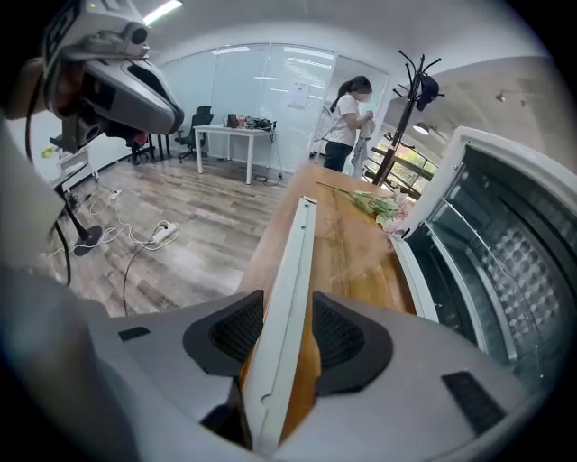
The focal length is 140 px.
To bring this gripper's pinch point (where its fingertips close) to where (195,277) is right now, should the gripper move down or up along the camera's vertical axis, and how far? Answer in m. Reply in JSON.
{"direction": "down", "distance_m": 0.315}

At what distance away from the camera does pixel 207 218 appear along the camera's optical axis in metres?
1.28

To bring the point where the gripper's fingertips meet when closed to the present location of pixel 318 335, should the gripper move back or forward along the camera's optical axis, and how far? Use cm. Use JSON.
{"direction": "back", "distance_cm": 1.8}

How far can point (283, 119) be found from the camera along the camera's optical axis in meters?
1.99

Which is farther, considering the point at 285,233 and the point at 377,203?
the point at 377,203

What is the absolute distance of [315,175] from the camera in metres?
0.49

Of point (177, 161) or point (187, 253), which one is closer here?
point (187, 253)

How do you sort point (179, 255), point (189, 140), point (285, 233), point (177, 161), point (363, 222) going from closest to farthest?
point (285, 233) < point (363, 222) < point (179, 255) < point (189, 140) < point (177, 161)

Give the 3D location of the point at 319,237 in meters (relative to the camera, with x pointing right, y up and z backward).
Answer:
(0.054, -0.019, -0.239)

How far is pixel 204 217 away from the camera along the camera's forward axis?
4.215ft

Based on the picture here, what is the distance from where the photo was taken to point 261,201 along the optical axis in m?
1.69

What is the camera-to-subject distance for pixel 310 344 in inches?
4.51

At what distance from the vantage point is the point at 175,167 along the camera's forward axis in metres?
2.05

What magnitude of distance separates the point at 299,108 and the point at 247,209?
1907 mm

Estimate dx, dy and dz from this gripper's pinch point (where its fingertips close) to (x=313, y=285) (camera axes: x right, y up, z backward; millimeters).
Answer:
(38, -23, -62)

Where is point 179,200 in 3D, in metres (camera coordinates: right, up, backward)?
(-1.353, 0.327, -1.404)

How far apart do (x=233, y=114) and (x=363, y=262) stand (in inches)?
84.63

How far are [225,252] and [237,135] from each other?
7.812 ft

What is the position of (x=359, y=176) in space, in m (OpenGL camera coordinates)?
(0.718, 0.522, -1.265)

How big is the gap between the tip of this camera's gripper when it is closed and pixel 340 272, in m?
0.12

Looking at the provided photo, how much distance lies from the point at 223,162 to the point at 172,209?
5.223ft

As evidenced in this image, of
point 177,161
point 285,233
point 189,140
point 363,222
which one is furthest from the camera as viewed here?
point 177,161

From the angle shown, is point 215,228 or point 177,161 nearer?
point 215,228

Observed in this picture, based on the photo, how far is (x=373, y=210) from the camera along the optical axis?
1.100 feet

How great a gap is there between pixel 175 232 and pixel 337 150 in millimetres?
1717

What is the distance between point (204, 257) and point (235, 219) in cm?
51.2

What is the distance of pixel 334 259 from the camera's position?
208mm
